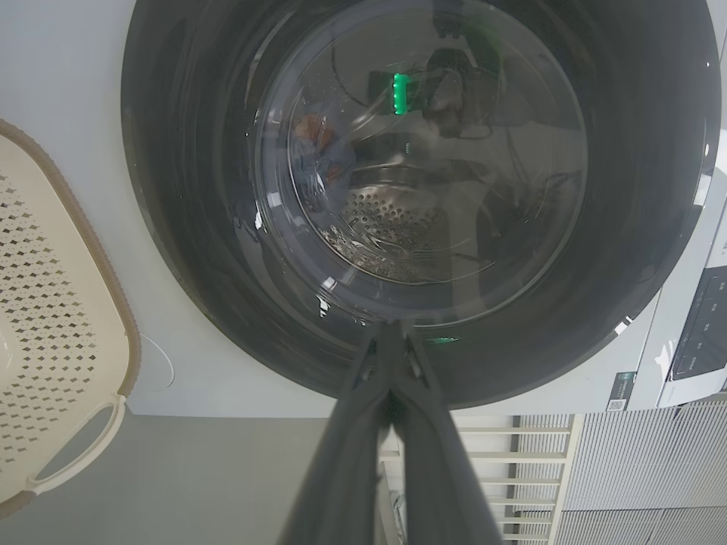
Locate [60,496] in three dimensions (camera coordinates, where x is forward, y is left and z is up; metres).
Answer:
(0.465, 0.377, -0.279)

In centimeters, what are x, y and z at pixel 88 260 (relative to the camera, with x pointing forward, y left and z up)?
(40.3, 28.2, 1.2)

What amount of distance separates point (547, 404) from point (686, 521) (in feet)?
6.544

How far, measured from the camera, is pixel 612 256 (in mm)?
307

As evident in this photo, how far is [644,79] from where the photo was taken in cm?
24.6

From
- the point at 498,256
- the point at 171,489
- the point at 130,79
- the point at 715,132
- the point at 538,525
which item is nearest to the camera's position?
the point at 715,132

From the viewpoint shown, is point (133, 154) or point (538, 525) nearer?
point (133, 154)

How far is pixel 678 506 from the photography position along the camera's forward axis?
1479mm

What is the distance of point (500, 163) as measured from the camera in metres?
0.331

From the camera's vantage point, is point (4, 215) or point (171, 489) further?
point (171, 489)

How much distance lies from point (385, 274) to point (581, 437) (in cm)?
151.2

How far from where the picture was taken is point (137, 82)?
30.5 centimetres

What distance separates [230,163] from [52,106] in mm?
175

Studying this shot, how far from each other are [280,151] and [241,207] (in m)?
0.066

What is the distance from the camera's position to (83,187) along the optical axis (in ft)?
1.277

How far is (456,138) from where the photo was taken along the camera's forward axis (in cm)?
33.2

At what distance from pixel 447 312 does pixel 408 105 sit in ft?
0.677

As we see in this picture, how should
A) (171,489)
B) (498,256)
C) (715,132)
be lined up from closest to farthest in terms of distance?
(715,132) → (498,256) → (171,489)

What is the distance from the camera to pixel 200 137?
327mm

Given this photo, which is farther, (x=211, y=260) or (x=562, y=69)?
(x=211, y=260)

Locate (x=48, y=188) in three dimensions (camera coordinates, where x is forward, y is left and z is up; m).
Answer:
(0.369, 0.294, 0.078)

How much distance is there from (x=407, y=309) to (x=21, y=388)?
430mm

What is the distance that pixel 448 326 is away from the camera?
38.7 centimetres
